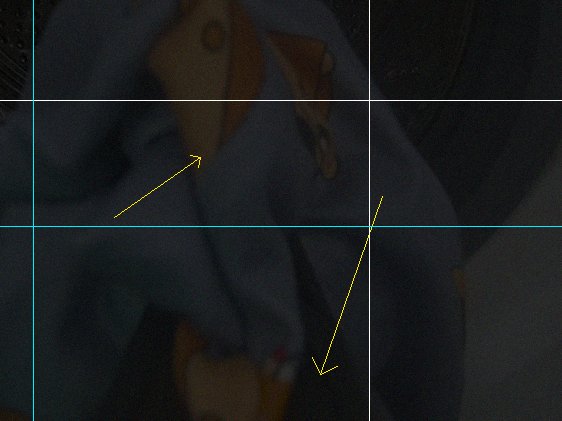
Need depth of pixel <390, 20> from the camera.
0.593 m.

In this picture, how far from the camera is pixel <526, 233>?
0.303 m.

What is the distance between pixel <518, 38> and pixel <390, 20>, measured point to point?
0.375 m.

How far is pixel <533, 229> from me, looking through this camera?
0.302 m.

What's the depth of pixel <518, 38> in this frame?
0.241 m.

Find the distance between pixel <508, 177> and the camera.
0.271 m.

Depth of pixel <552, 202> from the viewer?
0.291 m.

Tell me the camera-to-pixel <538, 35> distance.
0.227 m.

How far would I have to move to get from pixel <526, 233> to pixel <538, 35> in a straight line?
0.113 m.

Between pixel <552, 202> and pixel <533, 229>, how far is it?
0.018 m.

